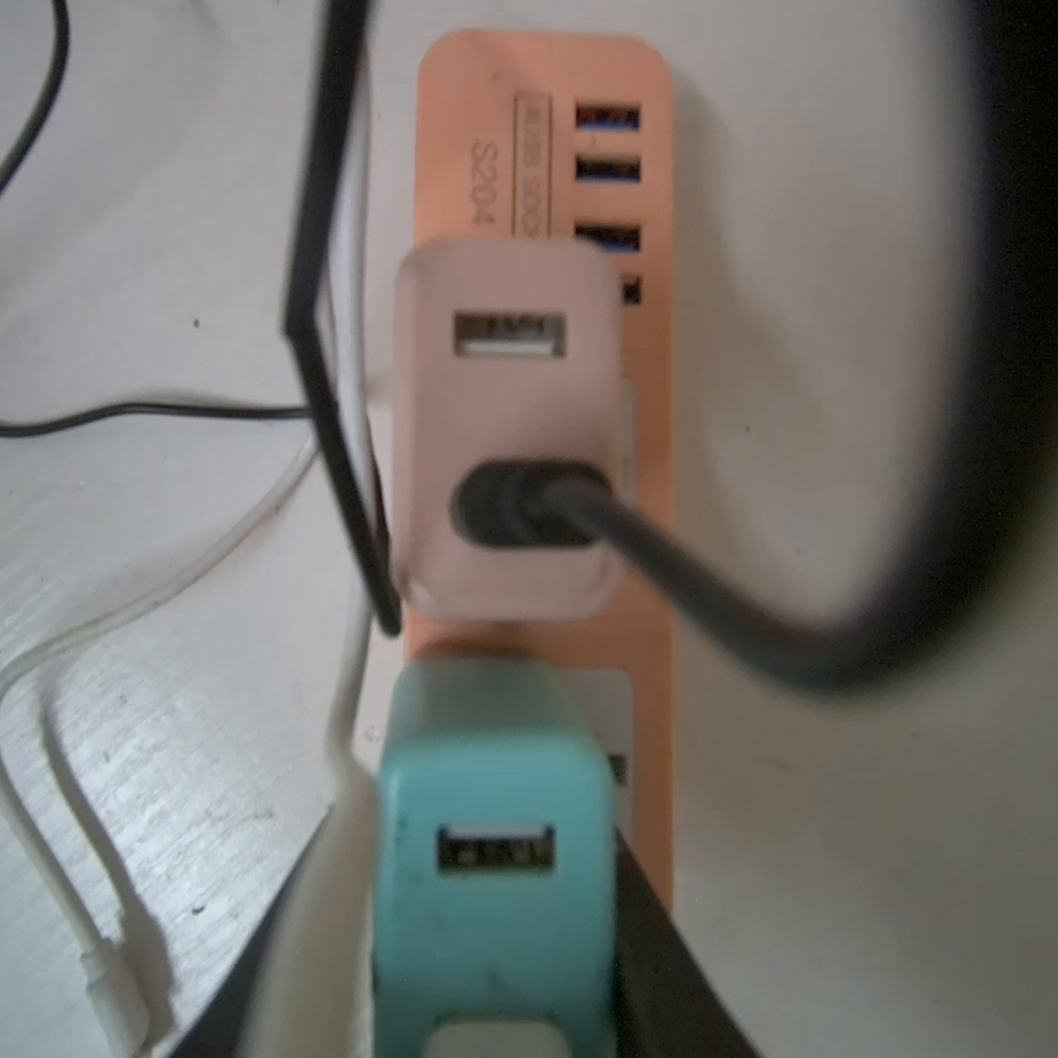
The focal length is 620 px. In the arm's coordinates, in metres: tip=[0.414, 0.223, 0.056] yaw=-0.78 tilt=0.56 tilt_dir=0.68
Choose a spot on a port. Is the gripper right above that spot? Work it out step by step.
Port: at (515, 848)
Where the gripper would land: (456, 847)
Offset right in the image ≈ 0.004 m
Offset up in the image ≈ 0.011 m
Image right, in the arm's axes = (cos(yaw), sin(yaw)) = (cos(-0.78), sin(-0.78)) = (0.711, -0.703)
Image up, in the arm's axes = (-sin(yaw), cos(yaw)) = (0.703, 0.711)
Move = offset right × image right + offset up × image up = 0.004 × (0.711, -0.703) + 0.011 × (0.703, 0.711) = (0.011, 0.005) m
New position = tip + move = (0.414, 0.223) + (0.011, 0.005) = (0.425, 0.228) m
Distance to move = √(0.011² + 0.005²) = 0.012 m
Lined up (within 0.02 m)? 0.012 < 0.02, so yes
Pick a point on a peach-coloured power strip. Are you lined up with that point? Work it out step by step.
Peach-coloured power strip: at (545, 111)
Where the gripper would land: (456, 847)
Offset right in the image ≈ 0.017 m
Offset up in the image ≈ 0.119 m
Image right, in the arm's axes = (cos(yaw), sin(yaw)) = (cos(-0.78), sin(-0.78)) = (0.711, -0.703)
Image up, in the arm's axes = (-sin(yaw), cos(yaw)) = (0.703, 0.711)
Move = offset right × image right + offset up × image up = 0.017 × (0.711, -0.703) + 0.119 × (0.703, 0.711) = (0.096, 0.073) m
New position = tip + move = (0.414, 0.223) + (0.096, 0.073) = (0.510, 0.296) m
Distance to move = √(0.096² + 0.073²) = 0.121 m
Lined up (within 0.02 m)? 0.121 ≥ 0.02, so no
